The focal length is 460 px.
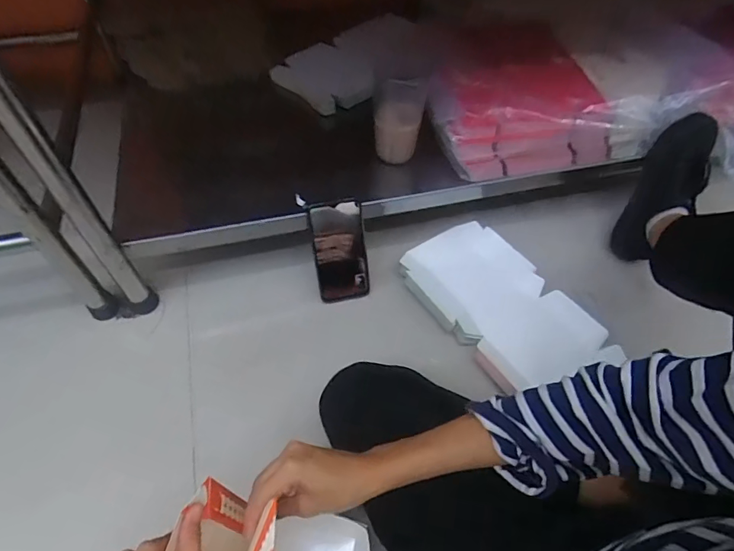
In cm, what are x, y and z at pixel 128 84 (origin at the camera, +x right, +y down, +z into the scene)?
(-40.8, -32.6, 78.5)

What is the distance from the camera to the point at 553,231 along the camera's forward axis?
79.4 centimetres

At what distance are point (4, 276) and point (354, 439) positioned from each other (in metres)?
0.617

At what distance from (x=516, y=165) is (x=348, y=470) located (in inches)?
19.68

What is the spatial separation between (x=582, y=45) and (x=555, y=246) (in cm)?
38.6

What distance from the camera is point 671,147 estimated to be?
721mm

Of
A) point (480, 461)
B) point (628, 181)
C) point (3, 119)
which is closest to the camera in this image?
point (480, 461)

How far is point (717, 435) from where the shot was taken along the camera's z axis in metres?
0.284

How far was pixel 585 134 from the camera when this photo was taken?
0.689 m

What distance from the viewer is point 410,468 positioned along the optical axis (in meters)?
0.391

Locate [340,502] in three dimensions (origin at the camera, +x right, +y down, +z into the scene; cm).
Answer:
(-2.2, 19.4, 39.2)

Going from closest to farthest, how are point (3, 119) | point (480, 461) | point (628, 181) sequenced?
point (480, 461) < point (3, 119) < point (628, 181)

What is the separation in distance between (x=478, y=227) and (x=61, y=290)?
689 millimetres

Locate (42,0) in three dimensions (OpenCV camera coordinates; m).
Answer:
(-0.513, -0.436, 0.729)

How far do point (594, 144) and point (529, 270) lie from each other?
22.0 centimetres

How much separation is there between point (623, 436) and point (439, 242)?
1.515ft

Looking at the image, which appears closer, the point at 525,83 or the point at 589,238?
the point at 525,83

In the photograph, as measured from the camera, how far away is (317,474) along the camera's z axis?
1.286 ft

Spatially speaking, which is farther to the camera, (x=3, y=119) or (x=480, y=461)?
(x=3, y=119)

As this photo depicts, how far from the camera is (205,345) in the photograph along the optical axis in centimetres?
71.7

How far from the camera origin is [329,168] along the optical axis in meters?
0.882

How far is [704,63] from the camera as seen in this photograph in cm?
69.5

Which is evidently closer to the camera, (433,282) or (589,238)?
(433,282)
